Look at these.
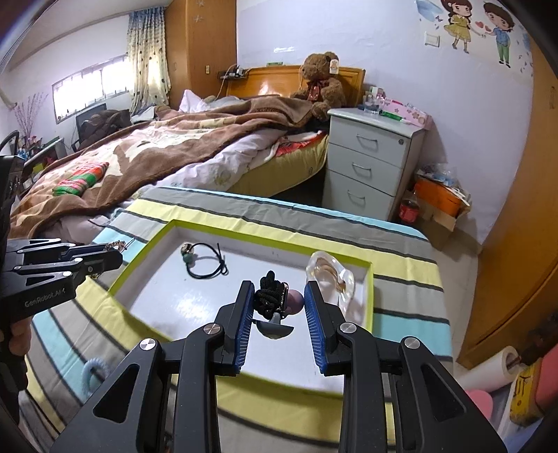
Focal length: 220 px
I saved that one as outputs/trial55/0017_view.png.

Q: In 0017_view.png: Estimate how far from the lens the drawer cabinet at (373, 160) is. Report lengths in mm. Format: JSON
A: {"estimate_mm": 826}
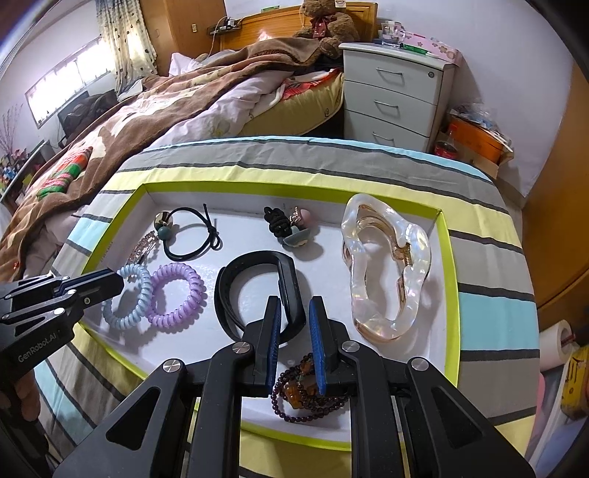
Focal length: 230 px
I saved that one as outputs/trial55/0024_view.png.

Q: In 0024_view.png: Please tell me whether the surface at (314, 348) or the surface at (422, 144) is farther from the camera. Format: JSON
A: {"estimate": "surface at (422, 144)"}
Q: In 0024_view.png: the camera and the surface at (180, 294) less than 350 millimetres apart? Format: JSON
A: {"estimate": true}
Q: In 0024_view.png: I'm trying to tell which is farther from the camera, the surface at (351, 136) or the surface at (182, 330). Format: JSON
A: {"estimate": "surface at (351, 136)"}
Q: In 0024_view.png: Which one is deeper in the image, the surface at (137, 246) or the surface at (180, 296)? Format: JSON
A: {"estimate": "surface at (137, 246)"}
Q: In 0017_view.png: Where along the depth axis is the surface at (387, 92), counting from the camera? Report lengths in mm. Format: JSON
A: {"estimate_mm": 944}
